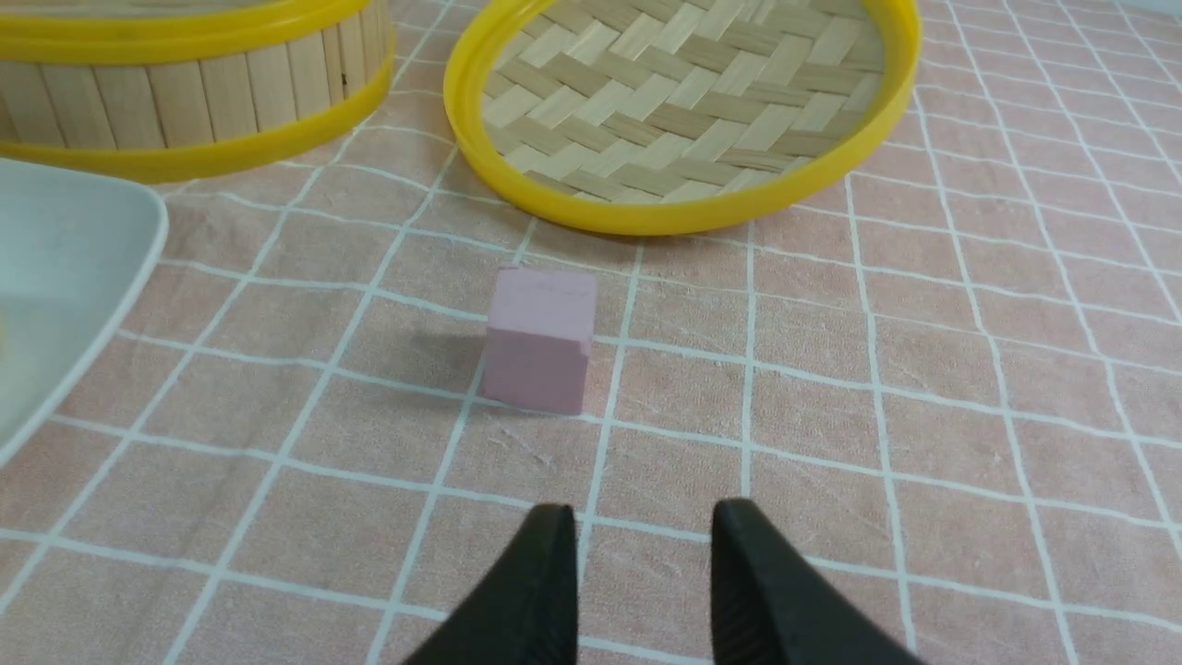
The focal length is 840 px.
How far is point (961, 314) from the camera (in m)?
0.350
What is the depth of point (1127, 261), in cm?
39.2
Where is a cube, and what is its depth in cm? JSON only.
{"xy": [539, 333], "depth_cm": 26.2}
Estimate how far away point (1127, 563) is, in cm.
26.6
